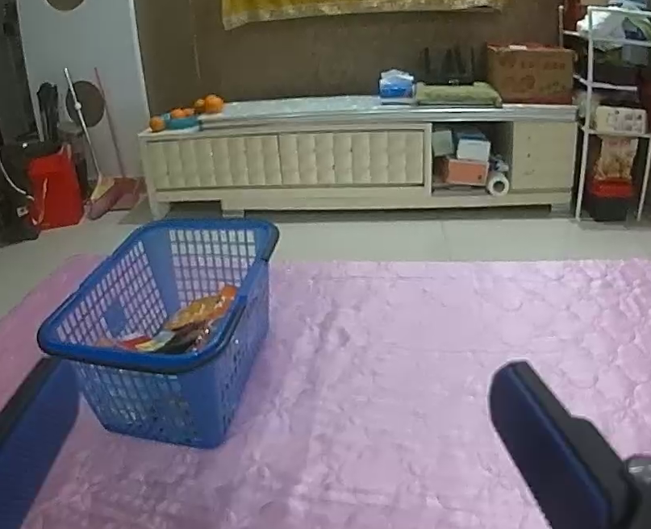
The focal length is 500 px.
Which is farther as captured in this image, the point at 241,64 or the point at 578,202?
the point at 241,64

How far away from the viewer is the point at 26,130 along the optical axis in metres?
2.97

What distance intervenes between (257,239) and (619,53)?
5.367 feet

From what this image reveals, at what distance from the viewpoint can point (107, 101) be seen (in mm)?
2036

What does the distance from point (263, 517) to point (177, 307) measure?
0.32 meters

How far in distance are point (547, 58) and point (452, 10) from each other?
45.0 cm

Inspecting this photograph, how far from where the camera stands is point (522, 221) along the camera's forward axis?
1746 millimetres

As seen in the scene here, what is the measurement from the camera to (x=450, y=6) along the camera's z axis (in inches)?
66.28

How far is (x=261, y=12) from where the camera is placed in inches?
69.52

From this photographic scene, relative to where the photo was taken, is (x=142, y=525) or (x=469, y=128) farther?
(x=469, y=128)

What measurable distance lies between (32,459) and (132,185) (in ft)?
7.62

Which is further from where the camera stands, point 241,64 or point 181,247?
point 241,64

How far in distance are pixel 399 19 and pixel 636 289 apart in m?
1.59

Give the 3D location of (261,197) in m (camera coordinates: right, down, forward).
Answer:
(-0.243, -0.257, 1.860)

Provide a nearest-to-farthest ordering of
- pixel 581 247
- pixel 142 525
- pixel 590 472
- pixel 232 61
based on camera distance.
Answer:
pixel 590 472 → pixel 142 525 → pixel 581 247 → pixel 232 61

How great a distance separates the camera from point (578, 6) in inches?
59.38

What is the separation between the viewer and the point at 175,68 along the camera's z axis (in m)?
2.00

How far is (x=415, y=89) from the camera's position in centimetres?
171.1

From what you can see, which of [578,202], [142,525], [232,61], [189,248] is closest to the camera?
[142,525]

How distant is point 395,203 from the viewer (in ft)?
5.99

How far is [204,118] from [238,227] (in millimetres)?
1356

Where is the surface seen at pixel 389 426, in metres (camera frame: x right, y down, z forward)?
(0.061, 0.151, 0.440)

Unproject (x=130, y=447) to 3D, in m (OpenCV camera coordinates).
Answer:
(-0.180, 0.177, 0.417)
